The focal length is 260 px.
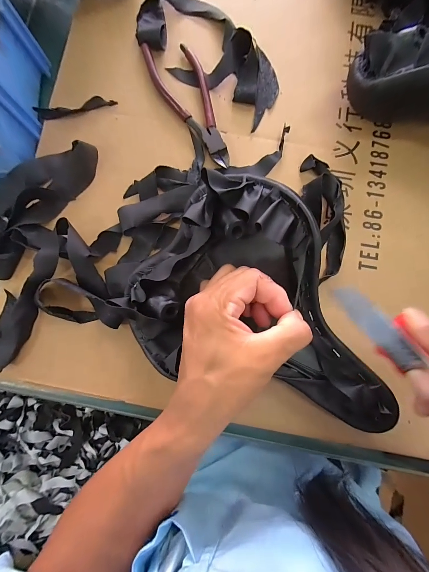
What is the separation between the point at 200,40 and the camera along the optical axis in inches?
11.61

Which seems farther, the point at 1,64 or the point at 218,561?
the point at 1,64

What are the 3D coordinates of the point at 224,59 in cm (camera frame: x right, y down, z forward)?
(1.1, -24.6, 27.8)

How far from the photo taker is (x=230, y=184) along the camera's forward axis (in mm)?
188

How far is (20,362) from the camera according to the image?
252 mm

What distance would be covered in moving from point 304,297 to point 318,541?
0.523 feet

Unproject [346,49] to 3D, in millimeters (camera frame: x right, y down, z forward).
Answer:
(153, -274, 298)

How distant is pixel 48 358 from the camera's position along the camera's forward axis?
0.25 metres

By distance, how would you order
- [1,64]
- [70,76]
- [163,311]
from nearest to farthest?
[163,311]
[1,64]
[70,76]

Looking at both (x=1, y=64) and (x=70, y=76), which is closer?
(x=1, y=64)

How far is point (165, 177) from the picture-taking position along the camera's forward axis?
265mm

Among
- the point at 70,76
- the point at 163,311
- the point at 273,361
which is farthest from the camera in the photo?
the point at 70,76

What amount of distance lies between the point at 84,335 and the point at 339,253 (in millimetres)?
267

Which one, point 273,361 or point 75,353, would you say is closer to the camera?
point 273,361

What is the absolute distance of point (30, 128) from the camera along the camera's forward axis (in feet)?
0.89

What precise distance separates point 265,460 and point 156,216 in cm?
28.3

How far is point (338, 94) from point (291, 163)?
0.330 feet

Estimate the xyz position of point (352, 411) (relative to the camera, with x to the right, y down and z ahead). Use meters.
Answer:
(0.113, 0.103, 0.211)

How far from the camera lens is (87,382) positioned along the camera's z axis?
24.7 cm

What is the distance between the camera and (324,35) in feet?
0.99

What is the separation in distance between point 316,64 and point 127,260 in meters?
0.31

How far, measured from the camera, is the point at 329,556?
0.15m

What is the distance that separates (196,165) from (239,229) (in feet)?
0.42
